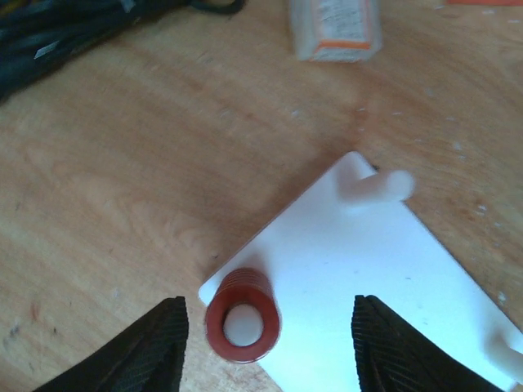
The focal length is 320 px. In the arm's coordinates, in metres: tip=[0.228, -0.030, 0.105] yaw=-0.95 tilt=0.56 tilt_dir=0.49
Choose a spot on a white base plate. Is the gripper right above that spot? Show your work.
White base plate: pixel (324, 255)
Where the gripper would land: (264, 295)
Error right in the image ~ 0.036 m
Error up in the image ~ 0.011 m
Image right, in the arm's axes = (cos(yaw), sin(yaw)) = (cos(-0.95), sin(-0.95)) = (0.582, -0.813)
Image up, in the arm's axes = (-sin(yaw), cos(yaw)) = (0.813, 0.582)
Move = error right * image right + error up * image up = 0.036 * (0.582, -0.813) + 0.011 * (0.813, 0.582) = (0.030, -0.023) m
New position = tip + move = (0.228, -0.030) + (0.030, -0.023) = (0.258, -0.053) m
Distance to move = sqrt(0.030**2 + (-0.023)**2) = 0.038 m
Lined up (within 0.02 m)? 0.038 >= 0.02, so no
